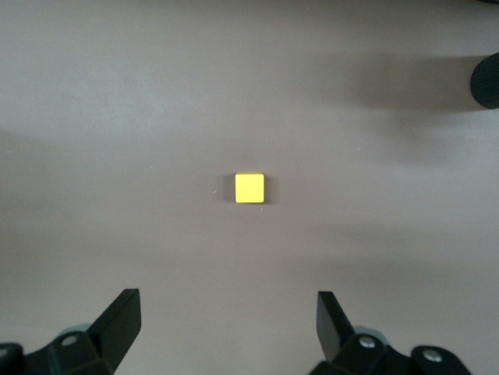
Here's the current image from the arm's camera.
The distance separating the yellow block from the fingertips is 37.3 cm.
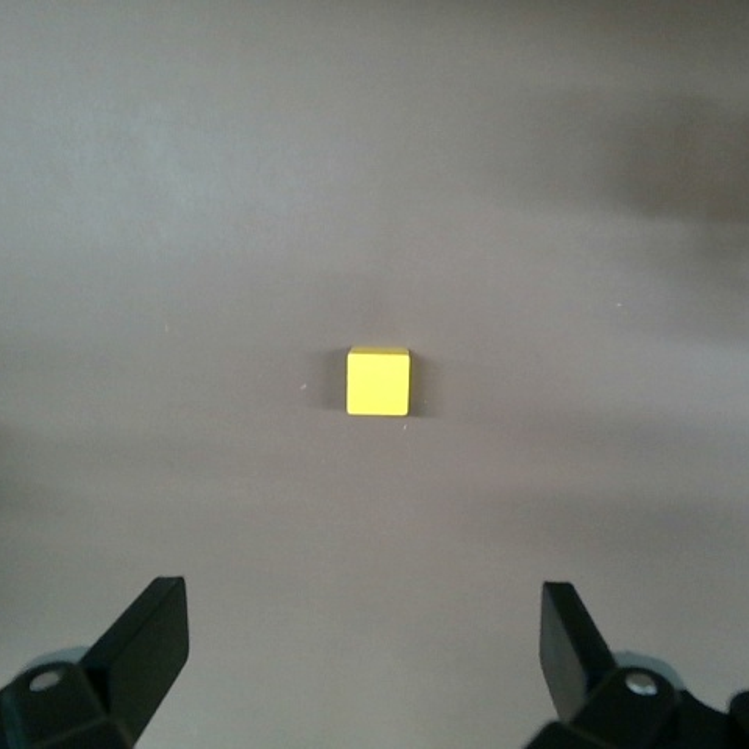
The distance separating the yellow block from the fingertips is 32.9 cm.
